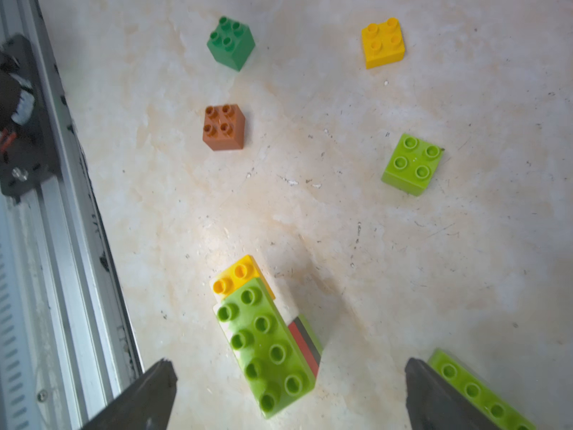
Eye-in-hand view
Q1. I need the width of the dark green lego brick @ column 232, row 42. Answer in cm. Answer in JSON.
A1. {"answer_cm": 4.1}

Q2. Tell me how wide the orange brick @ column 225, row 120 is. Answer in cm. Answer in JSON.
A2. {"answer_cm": 3.7}

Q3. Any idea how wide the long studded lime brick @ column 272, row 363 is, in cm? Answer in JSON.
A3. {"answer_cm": 3.2}

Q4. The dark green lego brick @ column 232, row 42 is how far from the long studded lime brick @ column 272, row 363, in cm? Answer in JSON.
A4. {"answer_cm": 25.4}

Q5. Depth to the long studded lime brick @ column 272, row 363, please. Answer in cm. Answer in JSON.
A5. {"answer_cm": 12.9}

